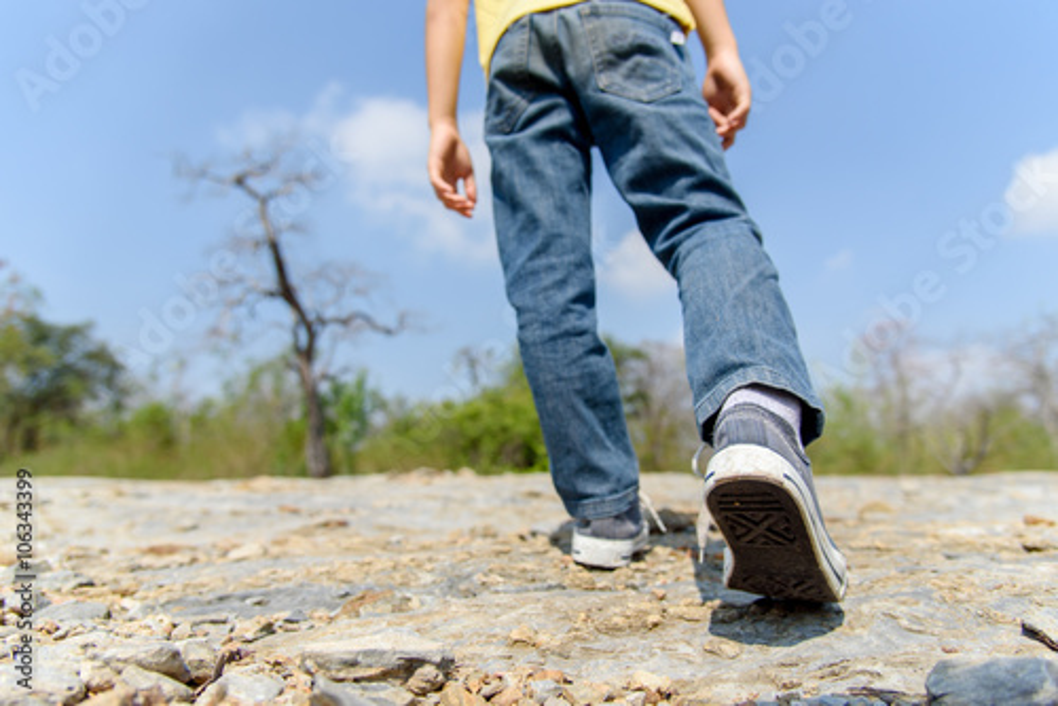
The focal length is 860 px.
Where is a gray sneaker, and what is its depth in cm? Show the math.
Position in the image: (769, 510)
Edges: (733, 409), (803, 599)
Size in the image = sqrt((803 - 733)^2 + (599 - 409)^2) = 202 px
Actual size: about 15.6 cm
Distance = focal length * actual size / size in the image = 860 * 15.6 / 202 = 66.4 cm
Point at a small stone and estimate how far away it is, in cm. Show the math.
Position in the image: (375, 656)
Edges: (301, 660), (451, 654)
Size in the image = sqrt((451 - 301)^2 + (660 - 654)^2) = 150 px
Actual size: about 11.2 cm
Distance = focal length * actual size / size in the image = 860 * 11.2 / 150 = 64.2 cm
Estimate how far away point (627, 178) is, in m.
0.887
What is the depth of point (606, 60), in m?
0.904
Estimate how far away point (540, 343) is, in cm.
95.7
